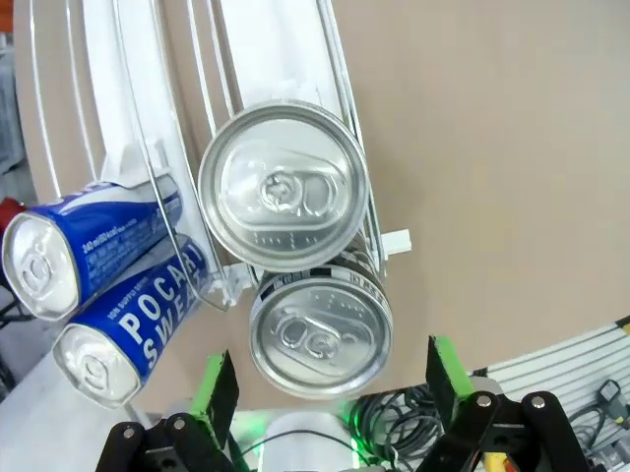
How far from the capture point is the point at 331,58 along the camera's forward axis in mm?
222

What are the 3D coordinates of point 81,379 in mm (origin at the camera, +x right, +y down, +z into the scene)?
(-124, 65, 146)

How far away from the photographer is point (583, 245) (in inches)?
10.73

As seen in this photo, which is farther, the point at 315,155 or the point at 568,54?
the point at 568,54

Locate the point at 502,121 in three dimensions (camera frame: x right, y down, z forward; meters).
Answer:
(0.139, -0.102, 0.237)

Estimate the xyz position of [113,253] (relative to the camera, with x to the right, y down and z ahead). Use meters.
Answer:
(-0.103, 0.000, 0.155)

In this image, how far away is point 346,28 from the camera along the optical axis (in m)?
0.215

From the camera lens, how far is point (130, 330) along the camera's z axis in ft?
0.493

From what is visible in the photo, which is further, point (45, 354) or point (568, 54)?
point (45, 354)

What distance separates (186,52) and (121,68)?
5.5cm

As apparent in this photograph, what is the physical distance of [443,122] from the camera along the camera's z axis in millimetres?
239

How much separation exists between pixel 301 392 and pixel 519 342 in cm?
26.9

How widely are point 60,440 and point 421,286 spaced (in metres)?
1.538

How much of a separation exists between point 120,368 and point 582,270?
0.376 meters

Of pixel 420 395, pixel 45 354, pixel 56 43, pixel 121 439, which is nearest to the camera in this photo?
pixel 121 439

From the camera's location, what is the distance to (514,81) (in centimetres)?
22.6

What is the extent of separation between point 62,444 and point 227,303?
1.430 metres

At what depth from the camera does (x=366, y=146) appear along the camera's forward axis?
0.245 m

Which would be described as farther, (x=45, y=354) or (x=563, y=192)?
(x=45, y=354)

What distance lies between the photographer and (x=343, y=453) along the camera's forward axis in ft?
1.456

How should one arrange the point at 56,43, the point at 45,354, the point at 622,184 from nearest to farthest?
the point at 56,43 → the point at 622,184 → the point at 45,354

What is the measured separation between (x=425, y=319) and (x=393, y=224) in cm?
9.1

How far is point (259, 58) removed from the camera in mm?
218
